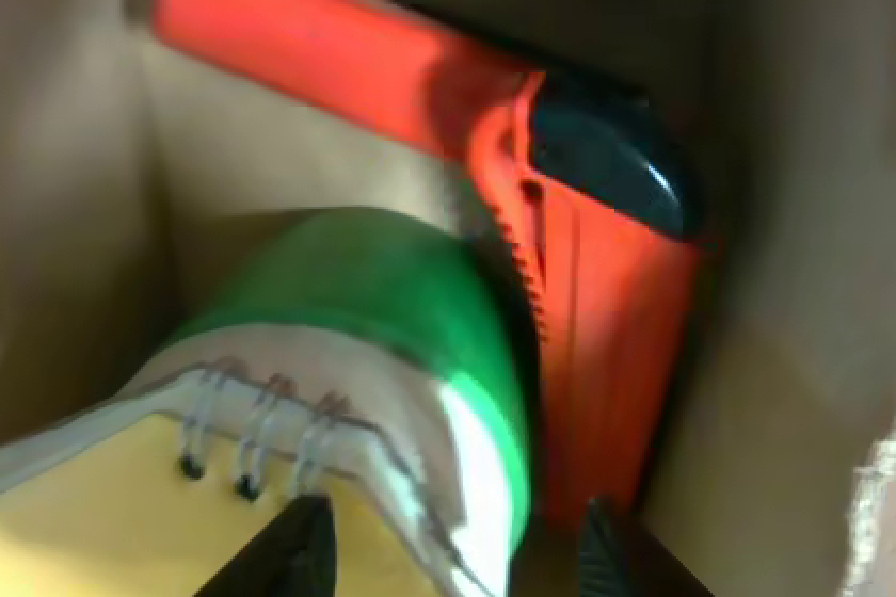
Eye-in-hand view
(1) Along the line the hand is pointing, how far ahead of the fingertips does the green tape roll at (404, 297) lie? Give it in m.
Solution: approximately 0.052 metres
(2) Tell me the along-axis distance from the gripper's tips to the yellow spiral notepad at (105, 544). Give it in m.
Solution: approximately 0.006 metres
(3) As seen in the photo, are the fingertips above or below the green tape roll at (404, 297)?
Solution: below
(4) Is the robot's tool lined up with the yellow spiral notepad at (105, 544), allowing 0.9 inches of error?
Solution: no
